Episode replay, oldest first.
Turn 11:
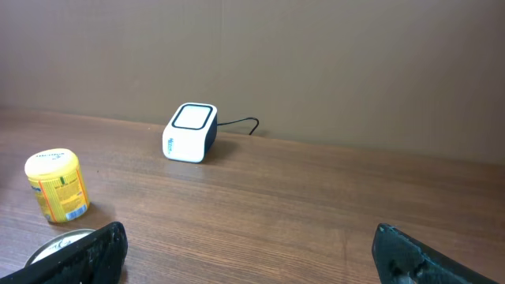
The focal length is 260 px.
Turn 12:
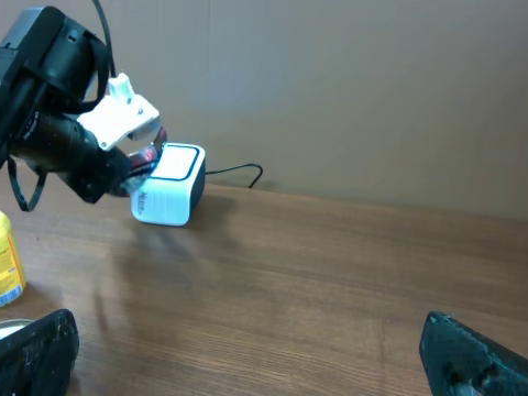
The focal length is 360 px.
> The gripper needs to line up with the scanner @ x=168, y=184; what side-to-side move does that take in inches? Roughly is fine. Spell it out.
left: five inches
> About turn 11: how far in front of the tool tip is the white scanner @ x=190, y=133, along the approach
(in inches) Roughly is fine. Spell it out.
sixteen inches
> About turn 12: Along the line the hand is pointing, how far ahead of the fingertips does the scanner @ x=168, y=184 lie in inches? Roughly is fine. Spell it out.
sixteen inches
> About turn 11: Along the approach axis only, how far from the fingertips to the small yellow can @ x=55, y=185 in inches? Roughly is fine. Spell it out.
eight inches
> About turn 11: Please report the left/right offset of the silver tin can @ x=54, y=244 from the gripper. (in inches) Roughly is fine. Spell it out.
left: nine inches
